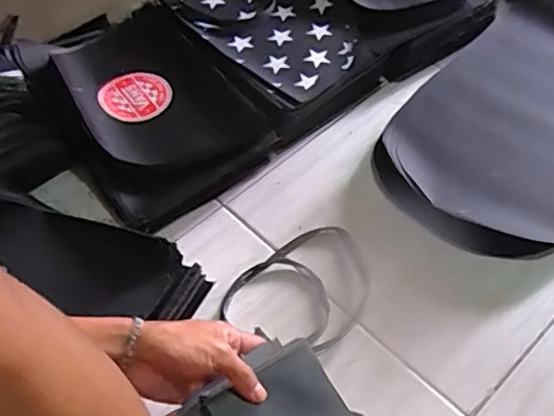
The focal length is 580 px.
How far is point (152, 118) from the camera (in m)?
0.75
